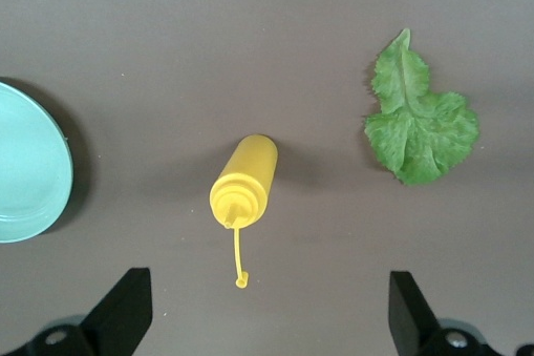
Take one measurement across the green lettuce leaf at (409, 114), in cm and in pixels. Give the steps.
Actual span ≈ 14.2 cm
Opposite edges: (374, 71), (451, 166)
Apparent span = √((451 − 374)² + (166 − 71)²) = 122 px
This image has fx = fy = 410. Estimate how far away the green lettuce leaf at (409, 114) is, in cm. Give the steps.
Depth = focal length × actual span ÷ apparent span = 410 × 14.2 ÷ 122 = 47.7 cm
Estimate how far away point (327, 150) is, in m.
0.47
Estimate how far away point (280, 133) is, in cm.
46.5
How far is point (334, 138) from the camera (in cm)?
46.5
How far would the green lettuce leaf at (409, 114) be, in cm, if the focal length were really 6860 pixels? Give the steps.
Depth = focal length × actual span ÷ apparent span = 6860 × 14.2 ÷ 122 = 798.5 cm
